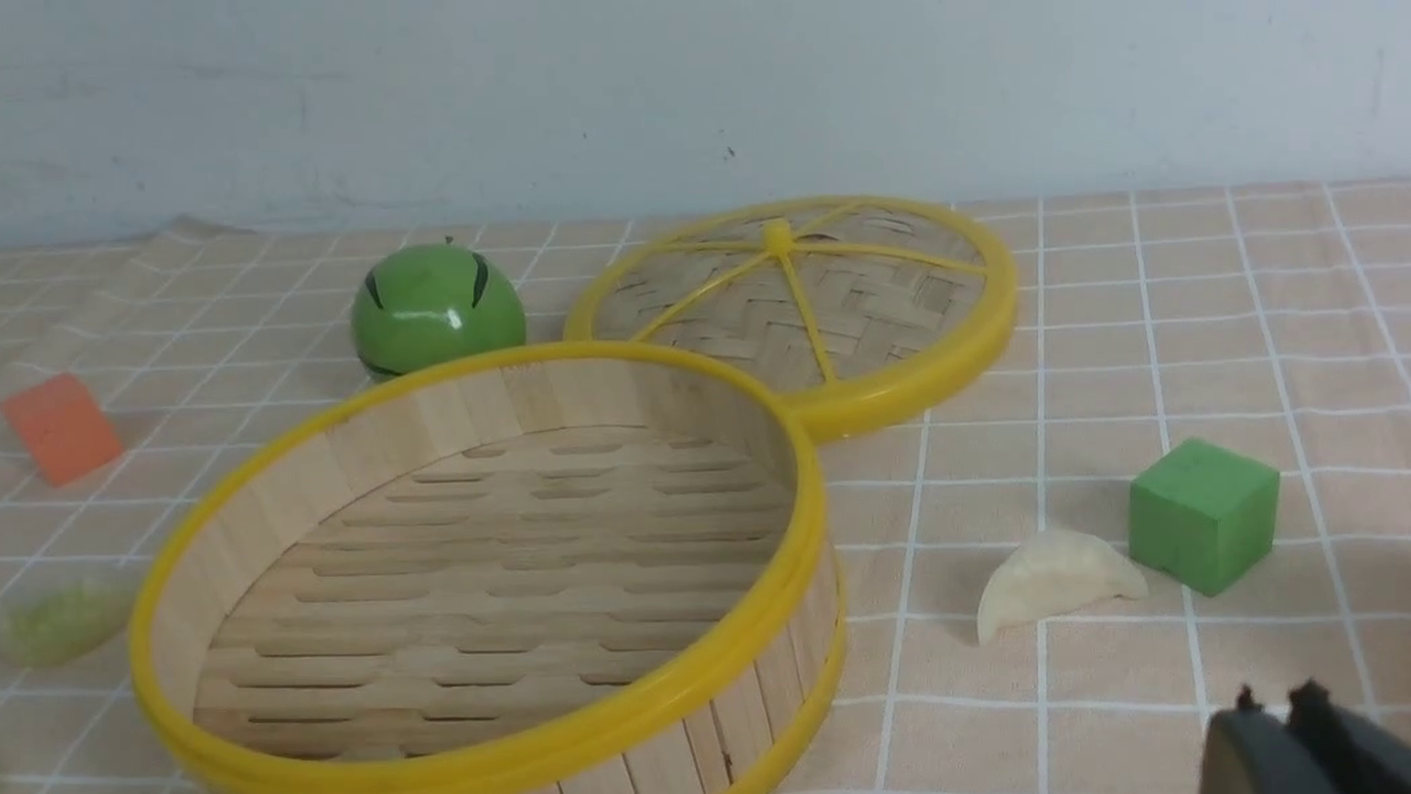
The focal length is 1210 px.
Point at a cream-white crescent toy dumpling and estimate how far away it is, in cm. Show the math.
Position in the image: (1062, 572)
Opposite edges: (981, 596), (1123, 555)
Span in pixels = √((1123 − 981)² + (596 − 555)²) = 148 px
Actual span ≈ 5.0 cm
Distance = focal length × actual span ÷ span in pixels = 1210 × 5.0 ÷ 148 = 40.9 cm
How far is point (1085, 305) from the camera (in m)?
0.58
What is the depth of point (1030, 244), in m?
0.64
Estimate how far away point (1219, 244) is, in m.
0.61
